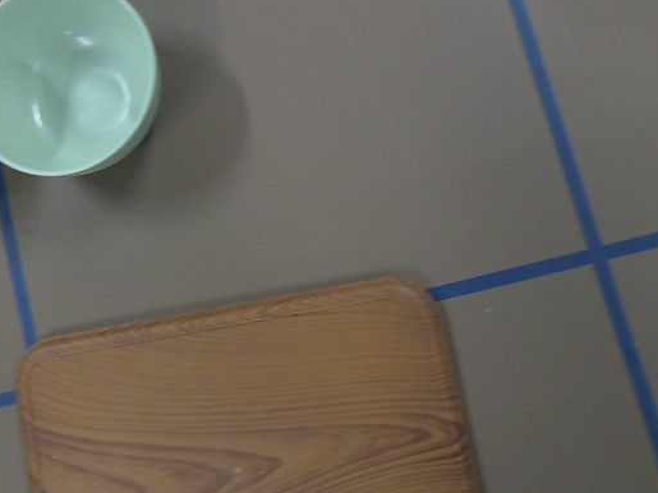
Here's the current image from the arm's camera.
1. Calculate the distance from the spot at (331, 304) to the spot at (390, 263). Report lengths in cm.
5 cm
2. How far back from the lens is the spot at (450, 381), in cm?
40 cm
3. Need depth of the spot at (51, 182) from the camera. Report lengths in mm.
437 mm
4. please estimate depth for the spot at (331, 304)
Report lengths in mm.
401 mm
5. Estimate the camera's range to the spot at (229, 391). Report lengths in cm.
40 cm
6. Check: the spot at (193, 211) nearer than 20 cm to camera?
No
